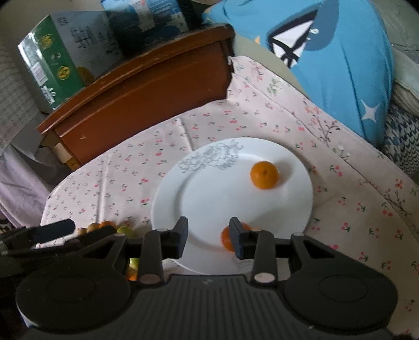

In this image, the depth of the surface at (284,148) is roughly 10.2 inches.
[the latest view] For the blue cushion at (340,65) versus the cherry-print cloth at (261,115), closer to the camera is the blue cushion.
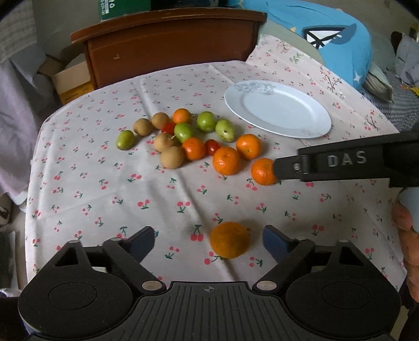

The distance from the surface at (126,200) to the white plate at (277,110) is 11.7 inches.
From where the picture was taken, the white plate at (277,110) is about 13.1 inches away.
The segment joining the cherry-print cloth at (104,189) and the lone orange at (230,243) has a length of 6.5 inches.
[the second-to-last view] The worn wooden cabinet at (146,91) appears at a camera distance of 14.8 inches.
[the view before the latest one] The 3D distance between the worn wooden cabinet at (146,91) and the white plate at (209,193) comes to 10.5 inches.
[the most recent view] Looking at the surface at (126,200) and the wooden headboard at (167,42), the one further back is the wooden headboard at (167,42).
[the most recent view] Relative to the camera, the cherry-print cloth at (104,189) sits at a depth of 8.6 inches.
